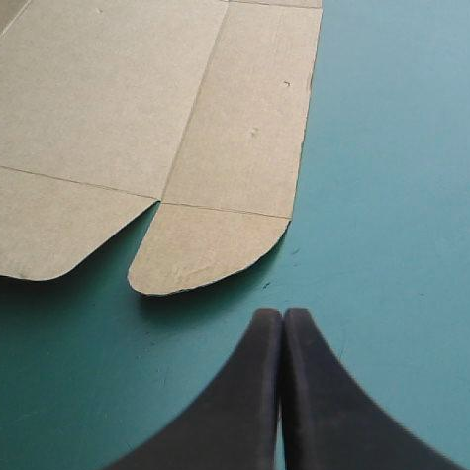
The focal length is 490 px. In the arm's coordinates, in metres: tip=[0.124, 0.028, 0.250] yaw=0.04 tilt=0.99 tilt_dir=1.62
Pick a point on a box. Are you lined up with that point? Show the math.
Box: at (110, 110)
Spot straight below the gripper: (278, 467)
Error right in the image ~ -0.148 m
Error up in the image ~ 0.272 m
Image right, in the arm's axes = (cos(yaw), sin(yaw)) = (cos(0.04), sin(0.04)) = (0.999, 0.040)
Image up, in the arm's axes = (-sin(yaw), cos(yaw)) = (-0.040, 0.999)
Move = error right * image right + error up * image up = -0.148 * (0.999, 0.040) + 0.272 * (-0.040, 0.999) = (-0.159, 0.266) m
New position = tip + move = (0.124, 0.028) + (-0.159, 0.266) = (-0.035, 0.294) m
Length of the move = sqrt((-0.159)**2 + 0.266**2) = 0.310 m
Lined up (within 0.02 m)? 0.310 >= 0.02, so no
